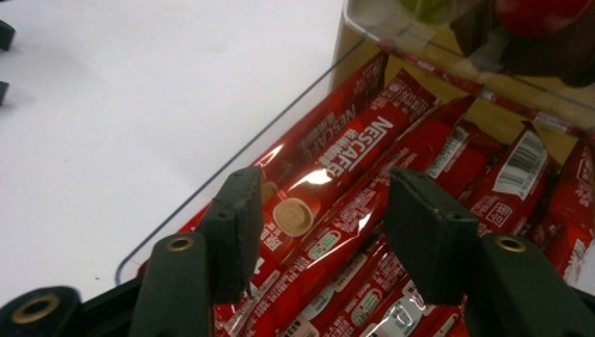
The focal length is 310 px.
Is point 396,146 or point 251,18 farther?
point 251,18

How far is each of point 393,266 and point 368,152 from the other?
0.158 feet

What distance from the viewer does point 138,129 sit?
0.220 meters

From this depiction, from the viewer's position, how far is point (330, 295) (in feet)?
0.337

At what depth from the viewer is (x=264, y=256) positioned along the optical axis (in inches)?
4.41

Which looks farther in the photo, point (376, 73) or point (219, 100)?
point (219, 100)

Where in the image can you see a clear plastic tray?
(232, 164)

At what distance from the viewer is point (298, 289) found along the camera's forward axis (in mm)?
96

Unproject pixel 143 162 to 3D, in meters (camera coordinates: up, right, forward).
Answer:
(0.004, -0.101, 0.202)

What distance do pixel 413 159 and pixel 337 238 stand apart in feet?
0.147

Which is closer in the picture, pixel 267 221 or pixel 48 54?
pixel 267 221

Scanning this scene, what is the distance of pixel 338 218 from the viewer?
11.1 cm

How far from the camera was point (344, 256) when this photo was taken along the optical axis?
102 millimetres

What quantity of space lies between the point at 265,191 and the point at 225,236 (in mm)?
55

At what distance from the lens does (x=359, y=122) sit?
0.456 ft

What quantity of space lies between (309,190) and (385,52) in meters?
0.082

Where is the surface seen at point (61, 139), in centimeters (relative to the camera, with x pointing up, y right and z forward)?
(2.0, -16.4, 21.1)

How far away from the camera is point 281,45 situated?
29.9 centimetres
